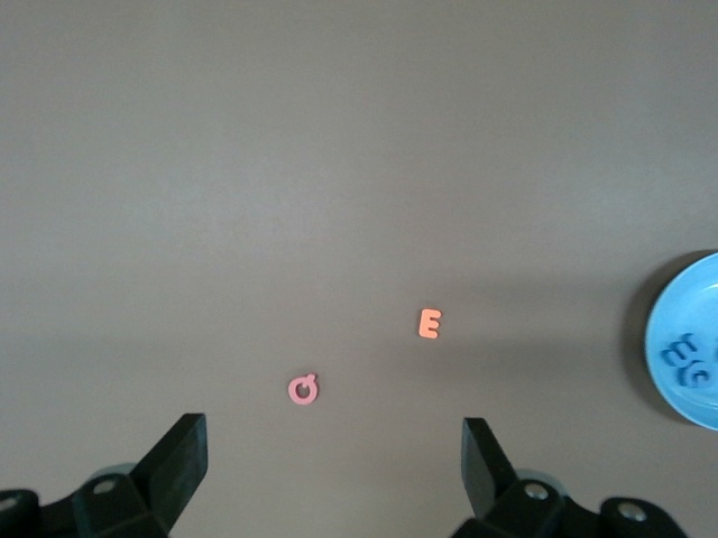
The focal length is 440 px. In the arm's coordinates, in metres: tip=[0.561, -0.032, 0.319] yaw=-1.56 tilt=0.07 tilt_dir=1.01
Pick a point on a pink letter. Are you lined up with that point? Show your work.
Pink letter: pixel (303, 389)
Where the gripper would land: (371, 314)
Gap right in the picture ≈ -0.081 m
Gap up in the picture ≈ -0.086 m
Picture right, in the arm's axes = (cos(yaw), sin(yaw)) = (cos(-1.56), sin(-1.56)) = (0.011, -1.000)
Picture up, in the arm's axes = (-sin(yaw), cos(yaw)) = (1.000, 0.011)
Move = gap right × picture right + gap up × picture up = -0.081 × (0.011, -1.000) + (-0.086) × (1.000, 0.011) = (-0.087, 0.080) m
Goal = tip + move = (0.561, -0.032) + (-0.087, 0.080) = (0.474, 0.048) m
Length of the move = √((-0.087)² + 0.080²) = 0.118 m
Lined up (within 0.02 m)? 0.118 ≥ 0.02, so no
